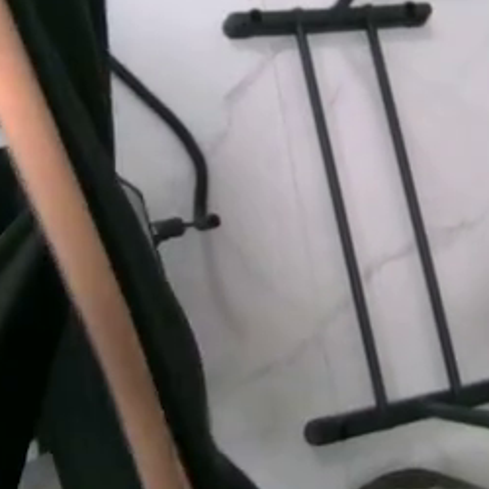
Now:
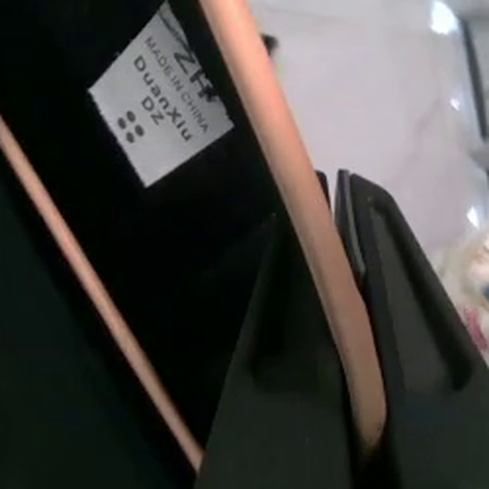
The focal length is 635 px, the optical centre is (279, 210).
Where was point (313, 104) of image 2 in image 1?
[477, 68]
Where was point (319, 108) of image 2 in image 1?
[484, 72]
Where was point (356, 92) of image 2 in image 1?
out of view
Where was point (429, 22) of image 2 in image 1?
out of view
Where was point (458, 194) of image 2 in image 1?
out of view
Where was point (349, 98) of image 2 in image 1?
out of view
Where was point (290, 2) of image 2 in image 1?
out of view
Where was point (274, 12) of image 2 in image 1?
out of view
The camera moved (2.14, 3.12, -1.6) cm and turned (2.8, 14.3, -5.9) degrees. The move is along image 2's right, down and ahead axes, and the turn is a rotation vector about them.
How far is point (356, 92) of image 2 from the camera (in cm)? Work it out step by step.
Match in image 1: out of view, so can't triangulate
Depth ≈ 142.6 cm
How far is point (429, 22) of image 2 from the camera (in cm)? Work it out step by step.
Match in image 1: out of view, so can't triangulate
Depth ≈ 159.3 cm
